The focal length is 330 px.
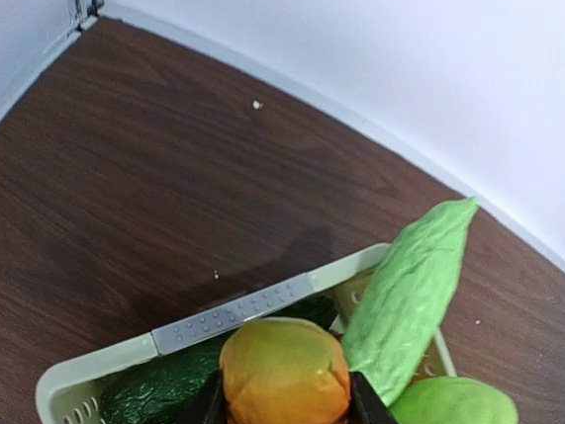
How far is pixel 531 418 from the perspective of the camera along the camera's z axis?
272 millimetres

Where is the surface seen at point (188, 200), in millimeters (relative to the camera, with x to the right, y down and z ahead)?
(-70, -9, 242)

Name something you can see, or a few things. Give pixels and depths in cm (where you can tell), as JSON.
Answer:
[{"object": "orange fruit", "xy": [285, 365], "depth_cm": 6.8}, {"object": "basket", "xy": [72, 388]}]

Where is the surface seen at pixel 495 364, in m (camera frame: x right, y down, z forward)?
(0.227, 0.162, 0.280)

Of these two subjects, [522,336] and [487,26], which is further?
[522,336]

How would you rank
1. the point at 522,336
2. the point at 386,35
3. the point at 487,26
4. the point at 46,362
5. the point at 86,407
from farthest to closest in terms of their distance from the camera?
the point at 522,336 > the point at 386,35 > the point at 487,26 > the point at 46,362 > the point at 86,407

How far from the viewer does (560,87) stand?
0.216 m

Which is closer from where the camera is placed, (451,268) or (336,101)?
(451,268)

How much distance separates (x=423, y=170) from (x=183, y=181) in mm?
245

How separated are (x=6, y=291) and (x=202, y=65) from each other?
0.258 m

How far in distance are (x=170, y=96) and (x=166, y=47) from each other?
6.4 cm

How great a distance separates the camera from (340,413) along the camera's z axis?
2.66 inches

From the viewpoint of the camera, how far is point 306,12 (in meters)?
0.263

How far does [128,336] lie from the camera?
0.196 m

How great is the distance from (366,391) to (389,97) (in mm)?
303

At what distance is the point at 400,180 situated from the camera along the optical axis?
31.7 centimetres

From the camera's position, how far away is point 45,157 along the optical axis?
0.216 metres

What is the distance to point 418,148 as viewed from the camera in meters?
0.351
